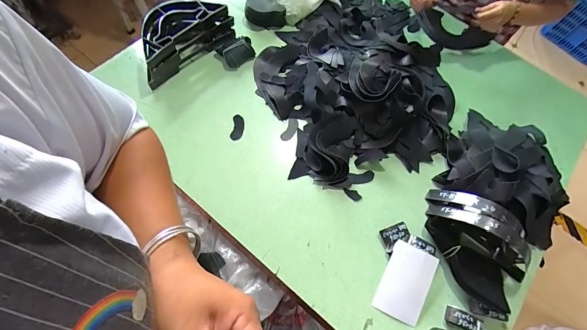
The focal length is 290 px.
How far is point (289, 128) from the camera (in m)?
0.792
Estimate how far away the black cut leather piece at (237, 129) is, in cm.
78.3
